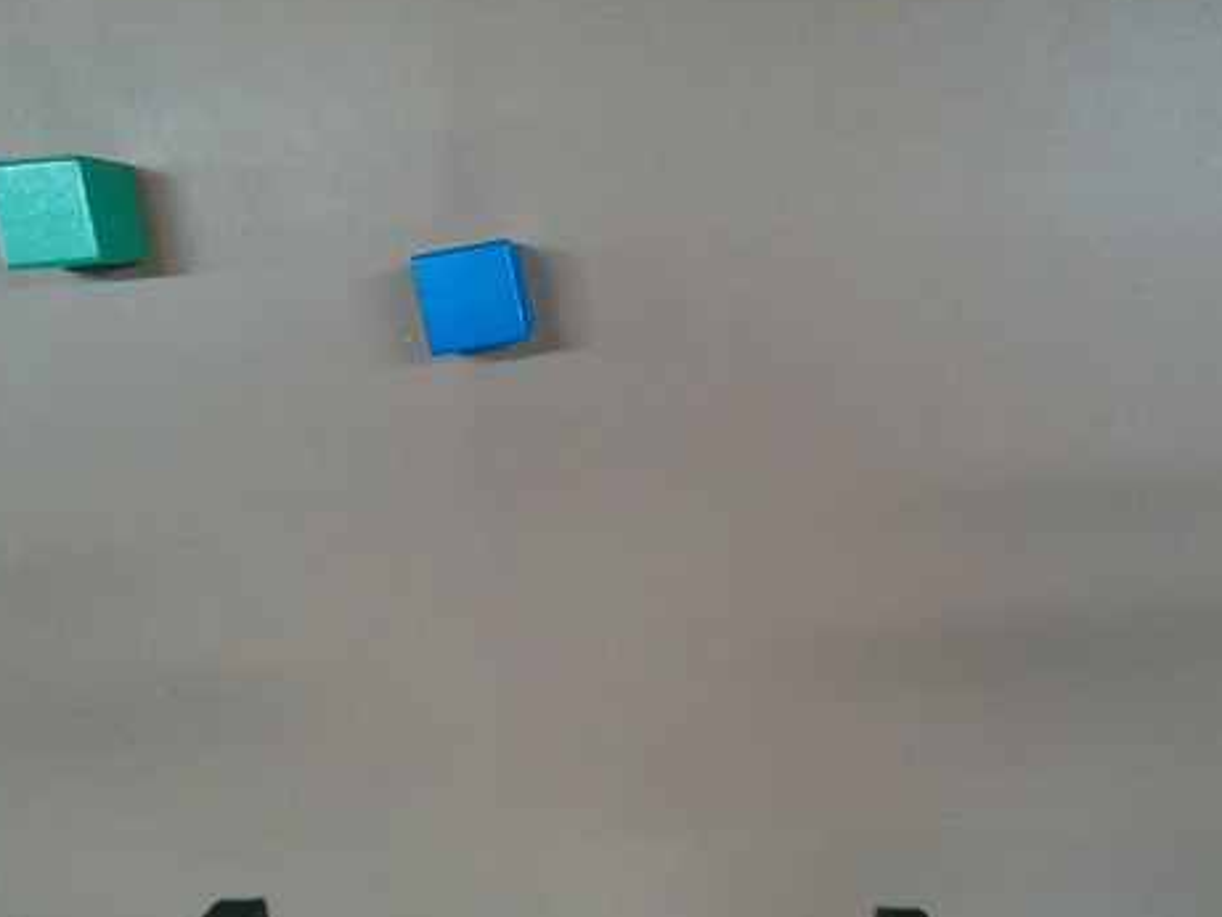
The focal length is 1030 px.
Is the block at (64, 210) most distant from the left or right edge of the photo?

right

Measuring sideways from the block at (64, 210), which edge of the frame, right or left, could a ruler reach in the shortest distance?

left

